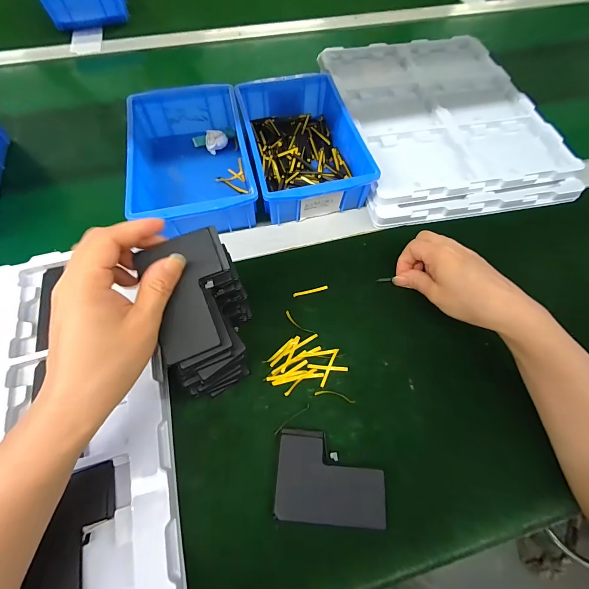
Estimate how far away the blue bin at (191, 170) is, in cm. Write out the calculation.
Edge pixels: (190, 86), (190, 232)
Physical span ≈ 18.1 cm
Apparent span = 232 − 86 = 146 px
Focal length ≈ 310 px
Depth = focal length × physical span / apparent span = 310 × 18.1 / 146 = 38.4 cm
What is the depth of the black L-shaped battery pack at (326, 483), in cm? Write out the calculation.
Edge pixels: (276, 480), (384, 480)
Physical span ≈ 9.1 cm
Apparent span = 384 − 276 = 108 px
Depth = focal length × physical span / apparent span = 310 × 9.1 / 108 = 26.1 cm
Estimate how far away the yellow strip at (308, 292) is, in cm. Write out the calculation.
Edge pixels: (293, 296), (328, 287)
Physical span ≈ 4.0 cm
Apparent span = √((328 − 293)² + (296 − 287)²) = 36 px
Depth = focal length × physical span / apparent span = 310 × 4.0 / 36 = 34.4 cm
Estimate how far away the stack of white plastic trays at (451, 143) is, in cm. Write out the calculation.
Edge pixels: (319, 55), (580, 194)
Physical span ≈ 44.9 cm
Apparent span = √((580 − 319)² + (194 − 55)²) = 296 px
Depth = focal length × physical span / apparent span = 310 × 44.9 / 296 = 47.0 cm
